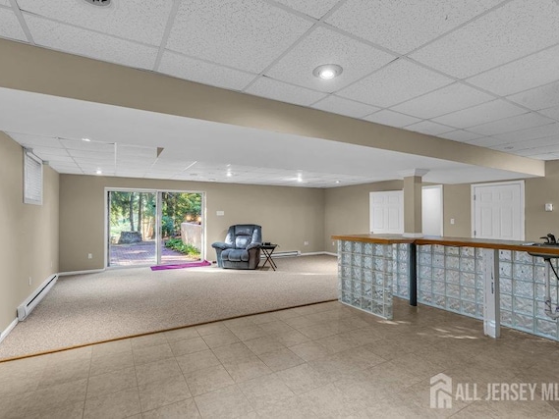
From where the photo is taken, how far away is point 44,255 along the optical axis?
5151 millimetres

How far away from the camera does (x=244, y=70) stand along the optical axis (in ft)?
6.89

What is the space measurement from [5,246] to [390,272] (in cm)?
457

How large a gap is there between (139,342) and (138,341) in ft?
0.10

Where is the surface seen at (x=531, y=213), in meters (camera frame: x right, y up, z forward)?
(4.73, -0.07, 5.75)

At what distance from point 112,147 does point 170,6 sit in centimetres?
312

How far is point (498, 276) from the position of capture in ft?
11.0

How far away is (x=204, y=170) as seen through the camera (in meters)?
6.07

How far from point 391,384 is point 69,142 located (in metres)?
4.39

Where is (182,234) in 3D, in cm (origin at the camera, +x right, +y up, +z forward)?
(-278, -70, 840)

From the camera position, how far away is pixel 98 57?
189cm

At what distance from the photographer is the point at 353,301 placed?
14.1 ft

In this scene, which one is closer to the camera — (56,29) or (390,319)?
(56,29)

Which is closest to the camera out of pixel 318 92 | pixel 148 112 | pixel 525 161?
pixel 148 112

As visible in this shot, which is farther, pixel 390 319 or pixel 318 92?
pixel 390 319

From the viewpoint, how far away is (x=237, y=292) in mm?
5044

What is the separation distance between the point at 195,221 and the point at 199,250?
84cm

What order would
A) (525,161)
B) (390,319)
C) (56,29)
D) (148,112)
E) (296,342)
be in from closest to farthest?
1. (56,29)
2. (148,112)
3. (296,342)
4. (390,319)
5. (525,161)

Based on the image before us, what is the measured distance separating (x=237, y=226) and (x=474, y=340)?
590 cm

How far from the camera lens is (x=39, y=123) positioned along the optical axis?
2261 millimetres

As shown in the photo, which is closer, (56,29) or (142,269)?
(56,29)

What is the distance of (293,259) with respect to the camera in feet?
28.6

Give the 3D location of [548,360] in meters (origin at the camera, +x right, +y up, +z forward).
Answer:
(2.35, -1.32, 2.67)
